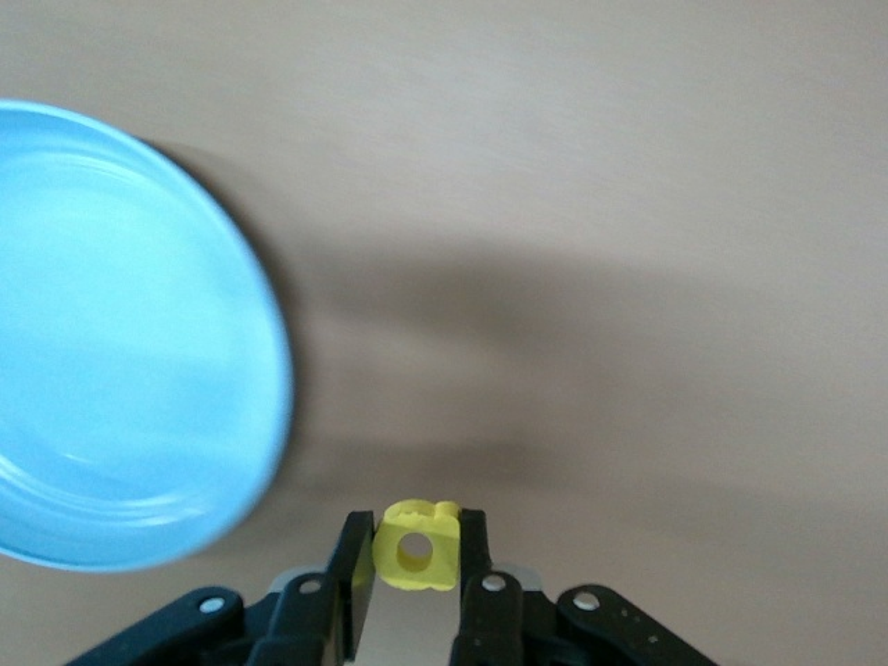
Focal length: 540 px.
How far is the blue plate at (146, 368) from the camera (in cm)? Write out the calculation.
Real size ≈ 17.9 cm
Opposite edges: (146, 146), (146, 566)
Apparent size = 566 − 146 = 420 px
Depth = focal length × real size / apparent size = 540 × 17.9 / 420 = 23.0 cm
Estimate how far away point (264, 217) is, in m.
0.225
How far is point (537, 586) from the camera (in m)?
0.252
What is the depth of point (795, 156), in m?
0.209
